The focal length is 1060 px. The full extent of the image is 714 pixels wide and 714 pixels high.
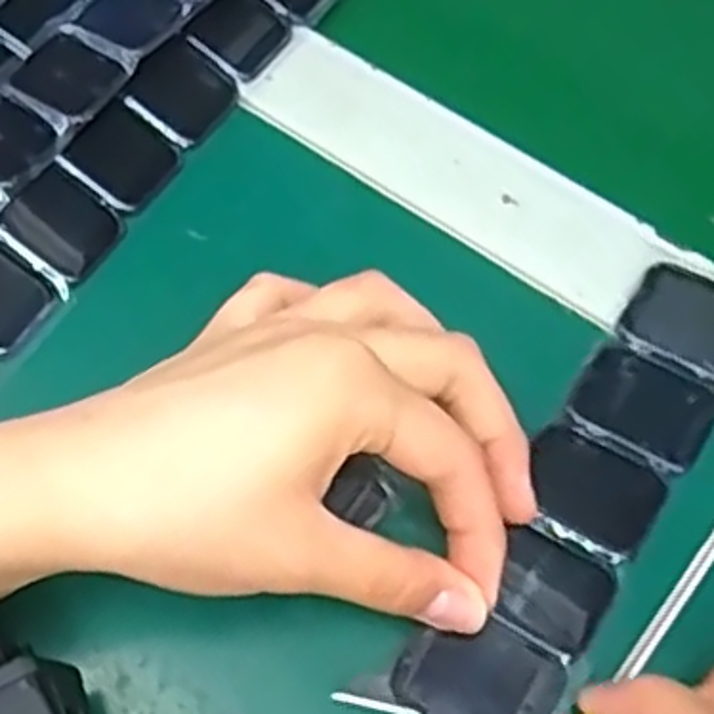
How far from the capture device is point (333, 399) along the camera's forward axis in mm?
255

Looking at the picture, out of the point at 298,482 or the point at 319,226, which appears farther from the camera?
the point at 319,226

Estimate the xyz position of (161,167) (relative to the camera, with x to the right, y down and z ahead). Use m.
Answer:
(-0.068, -0.065, 0.361)

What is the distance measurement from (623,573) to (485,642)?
0.045m

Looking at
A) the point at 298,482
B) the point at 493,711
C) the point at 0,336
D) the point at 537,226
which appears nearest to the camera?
the point at 298,482

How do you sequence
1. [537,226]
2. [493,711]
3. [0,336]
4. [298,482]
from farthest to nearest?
[537,226] > [0,336] > [493,711] > [298,482]

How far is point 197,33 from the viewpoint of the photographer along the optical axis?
37.7cm

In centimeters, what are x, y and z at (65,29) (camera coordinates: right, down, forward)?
(-10.4, -11.7, 37.3)

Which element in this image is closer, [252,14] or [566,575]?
[566,575]

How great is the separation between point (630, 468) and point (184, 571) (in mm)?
140

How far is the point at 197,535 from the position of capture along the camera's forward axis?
0.247 m

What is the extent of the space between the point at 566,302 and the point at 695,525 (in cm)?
7.9

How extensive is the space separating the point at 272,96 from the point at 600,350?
0.470 ft

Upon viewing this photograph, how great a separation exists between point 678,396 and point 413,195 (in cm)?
10.7

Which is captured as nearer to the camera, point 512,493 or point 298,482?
point 298,482

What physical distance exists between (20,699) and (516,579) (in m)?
0.141

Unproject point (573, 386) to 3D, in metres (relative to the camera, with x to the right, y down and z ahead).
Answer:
(0.065, 0.009, 0.334)

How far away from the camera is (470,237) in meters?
0.359

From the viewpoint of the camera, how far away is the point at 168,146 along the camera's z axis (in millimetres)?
363

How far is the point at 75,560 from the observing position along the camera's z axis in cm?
24.4

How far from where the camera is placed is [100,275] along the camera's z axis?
34.3 centimetres

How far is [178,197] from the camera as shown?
0.359m

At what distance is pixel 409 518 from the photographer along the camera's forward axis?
314 mm
